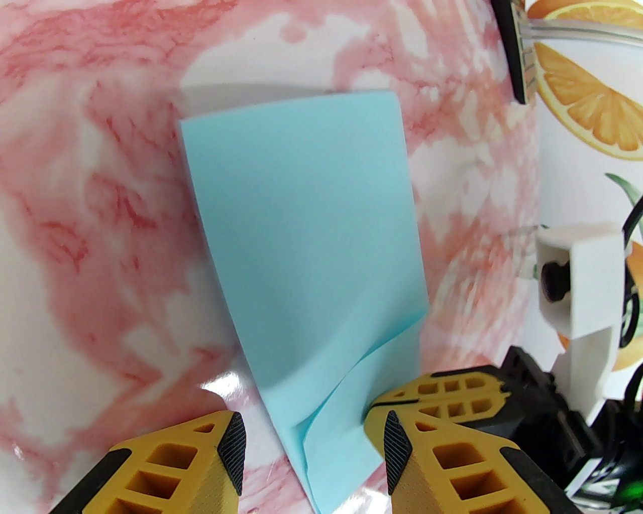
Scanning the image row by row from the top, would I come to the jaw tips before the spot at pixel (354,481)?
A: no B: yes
B
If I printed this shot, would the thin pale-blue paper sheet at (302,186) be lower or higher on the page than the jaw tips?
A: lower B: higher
B
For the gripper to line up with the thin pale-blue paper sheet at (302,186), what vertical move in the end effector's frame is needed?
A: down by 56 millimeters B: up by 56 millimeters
B
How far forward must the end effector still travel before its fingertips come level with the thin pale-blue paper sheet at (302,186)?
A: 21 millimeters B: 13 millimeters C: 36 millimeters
C
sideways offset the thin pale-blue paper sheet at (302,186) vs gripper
right by 4 millimeters
